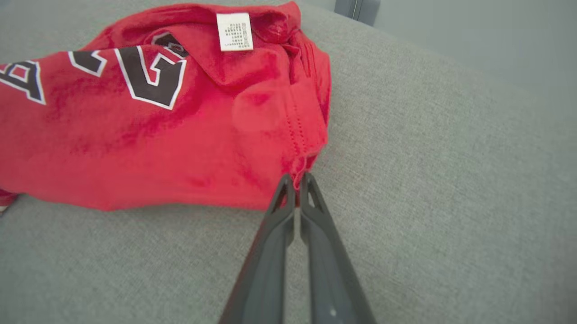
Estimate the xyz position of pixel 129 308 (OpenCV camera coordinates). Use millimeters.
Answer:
(-109, 101, 147)

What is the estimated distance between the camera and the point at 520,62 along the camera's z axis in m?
0.433

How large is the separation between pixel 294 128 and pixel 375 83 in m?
0.134

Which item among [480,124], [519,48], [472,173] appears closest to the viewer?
[472,173]

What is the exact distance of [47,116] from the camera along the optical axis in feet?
0.492

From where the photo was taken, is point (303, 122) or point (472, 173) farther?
point (472, 173)

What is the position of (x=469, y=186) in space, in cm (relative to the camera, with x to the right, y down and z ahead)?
(13.9, 2.0, 16.9)

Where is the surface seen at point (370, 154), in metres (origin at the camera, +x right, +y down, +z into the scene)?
(0.066, -0.006, 0.181)

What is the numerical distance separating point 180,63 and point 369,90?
0.547ft

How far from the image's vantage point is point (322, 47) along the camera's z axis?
0.239 meters

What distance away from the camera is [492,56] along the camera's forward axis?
1.495 ft

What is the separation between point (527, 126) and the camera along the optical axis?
0.197m

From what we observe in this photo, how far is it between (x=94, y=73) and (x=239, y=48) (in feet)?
0.352

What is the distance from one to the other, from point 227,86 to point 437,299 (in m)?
0.214

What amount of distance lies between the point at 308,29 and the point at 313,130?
188 mm

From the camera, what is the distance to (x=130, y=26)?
0.165 metres

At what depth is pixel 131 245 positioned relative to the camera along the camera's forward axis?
0.528 ft

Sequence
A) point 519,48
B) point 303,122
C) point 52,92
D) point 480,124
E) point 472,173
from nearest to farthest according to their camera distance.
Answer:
point 303,122
point 52,92
point 472,173
point 480,124
point 519,48

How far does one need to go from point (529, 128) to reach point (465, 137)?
69 mm

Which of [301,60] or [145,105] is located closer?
[145,105]

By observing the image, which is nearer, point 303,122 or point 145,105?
point 303,122

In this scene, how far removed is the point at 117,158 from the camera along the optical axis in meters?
0.163

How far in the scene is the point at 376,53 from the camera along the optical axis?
239mm
